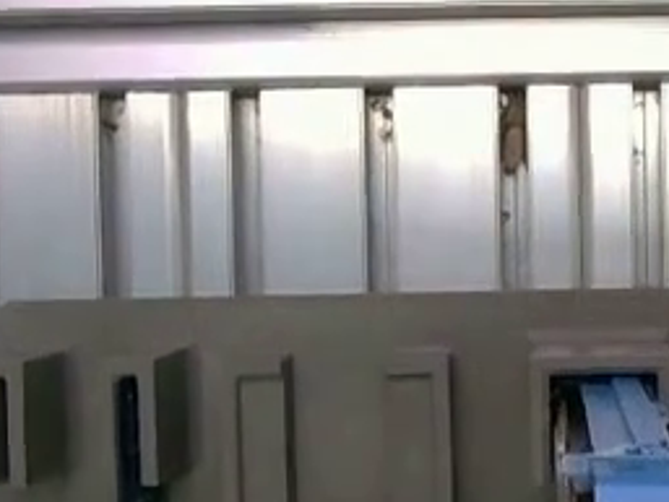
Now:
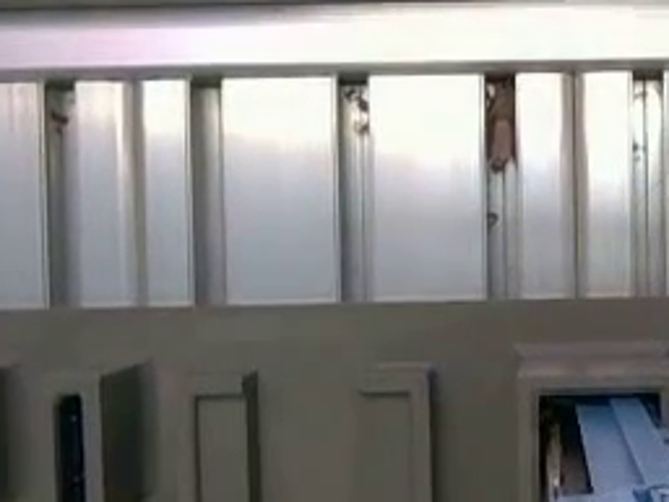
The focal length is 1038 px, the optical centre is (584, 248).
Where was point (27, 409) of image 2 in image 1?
[84, 389]
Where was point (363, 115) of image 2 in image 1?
[387, 123]
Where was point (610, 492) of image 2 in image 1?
[606, 450]
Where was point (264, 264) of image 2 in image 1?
[297, 257]
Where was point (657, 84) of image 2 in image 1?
[655, 94]
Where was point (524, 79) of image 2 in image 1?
[534, 90]
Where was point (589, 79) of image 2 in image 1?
[594, 90]
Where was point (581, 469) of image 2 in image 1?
[584, 438]
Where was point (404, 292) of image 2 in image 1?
[426, 283]
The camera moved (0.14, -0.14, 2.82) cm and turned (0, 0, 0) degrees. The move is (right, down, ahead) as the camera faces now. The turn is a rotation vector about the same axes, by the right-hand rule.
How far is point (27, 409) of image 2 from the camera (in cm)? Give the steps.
Same point in image 1: (84, 389)
Lens distortion: too large to triangulate
Estimated depth ≈ 27.1 cm
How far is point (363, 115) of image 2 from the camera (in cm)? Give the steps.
Same point in image 1: (387, 123)
Lens distortion: small
Corrected for the turn = (387, 123) rotated by (0, 0, 0) degrees = (387, 123)
Shift in x = 387 - 363 = 24 px
Pixels from centre = 387 - 584 = -197 px
Depth = (focal length × move right - pixels from centre × move ahead) / shift = (1038 × 0.14 - (-197) × 2.82) / 24 = (145.32 - (-555.54)) / 24 = 700.86 / 24 = 29.2 cm
